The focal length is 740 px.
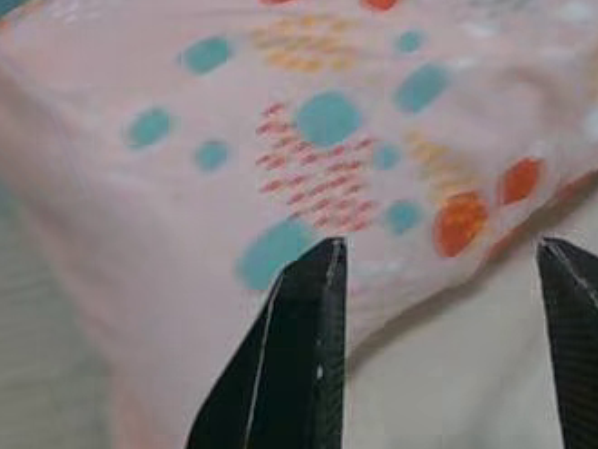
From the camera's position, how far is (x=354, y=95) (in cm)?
36.3

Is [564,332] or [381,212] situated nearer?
[564,332]

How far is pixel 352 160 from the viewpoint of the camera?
0.355 meters

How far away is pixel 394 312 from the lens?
0.377 metres

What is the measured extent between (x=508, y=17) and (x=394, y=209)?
132mm

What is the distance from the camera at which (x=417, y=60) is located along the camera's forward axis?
1.205 ft

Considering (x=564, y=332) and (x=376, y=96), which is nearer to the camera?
(x=564, y=332)

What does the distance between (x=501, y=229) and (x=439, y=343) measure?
8.2 cm

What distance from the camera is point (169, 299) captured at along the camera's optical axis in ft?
1.167

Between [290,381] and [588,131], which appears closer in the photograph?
[290,381]

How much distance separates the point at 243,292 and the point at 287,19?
149 mm

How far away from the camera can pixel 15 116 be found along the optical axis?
0.424m

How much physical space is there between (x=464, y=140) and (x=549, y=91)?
56 mm

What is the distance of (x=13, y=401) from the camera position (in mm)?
975

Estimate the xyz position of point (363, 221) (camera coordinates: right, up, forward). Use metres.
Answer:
(0.031, 0.001, 0.351)

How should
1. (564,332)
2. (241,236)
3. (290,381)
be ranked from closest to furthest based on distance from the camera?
(290,381)
(564,332)
(241,236)

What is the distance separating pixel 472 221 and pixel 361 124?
2.97 inches

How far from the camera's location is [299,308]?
92 millimetres

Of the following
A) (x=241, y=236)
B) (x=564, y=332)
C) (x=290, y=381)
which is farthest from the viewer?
(x=241, y=236)

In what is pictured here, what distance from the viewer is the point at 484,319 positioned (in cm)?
43.0

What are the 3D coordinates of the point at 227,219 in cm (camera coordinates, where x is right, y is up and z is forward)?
(-3.2, 0.2, 35.2)

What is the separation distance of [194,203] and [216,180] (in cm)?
1.5

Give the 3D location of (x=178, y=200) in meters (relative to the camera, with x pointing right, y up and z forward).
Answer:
(-0.056, 0.012, 0.359)
